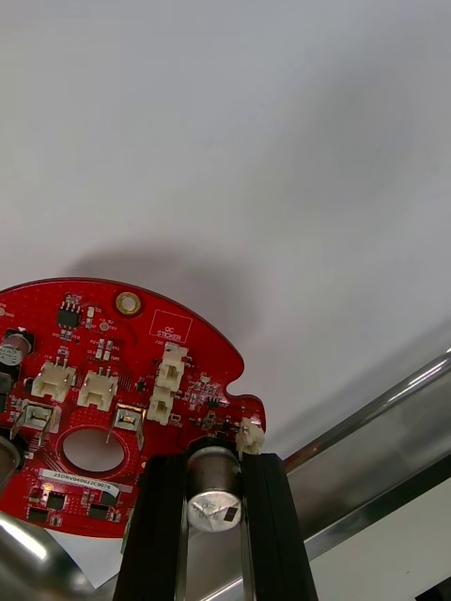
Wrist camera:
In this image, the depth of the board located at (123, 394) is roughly 11.1 cm.
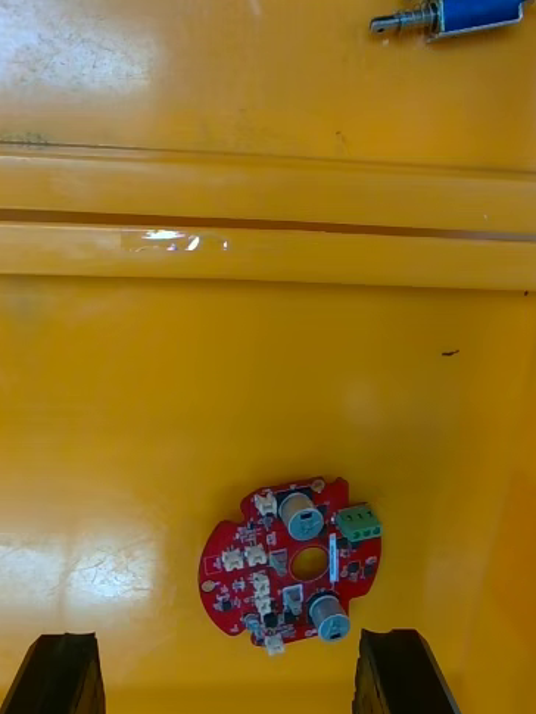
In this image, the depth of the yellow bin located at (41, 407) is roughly 24.0 cm.
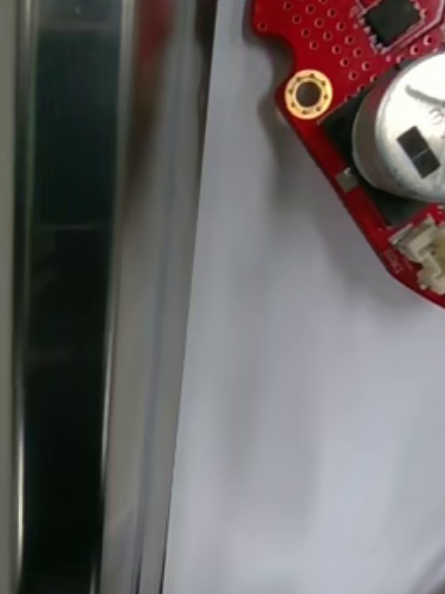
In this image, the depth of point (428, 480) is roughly 11.6 cm.
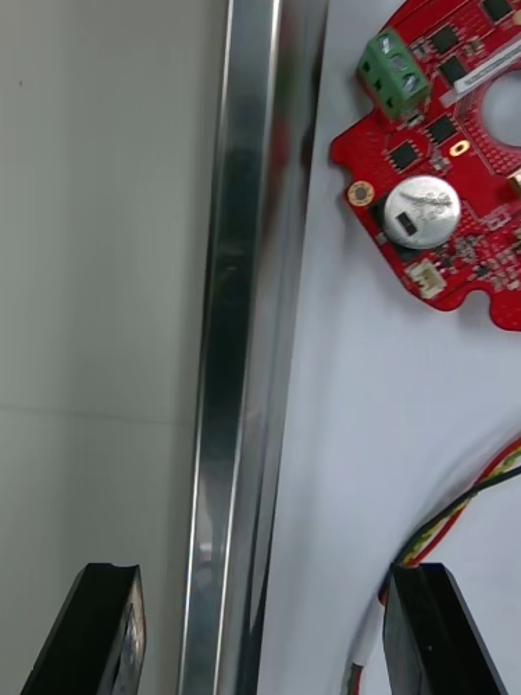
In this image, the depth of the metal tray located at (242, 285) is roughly 11.7 cm.
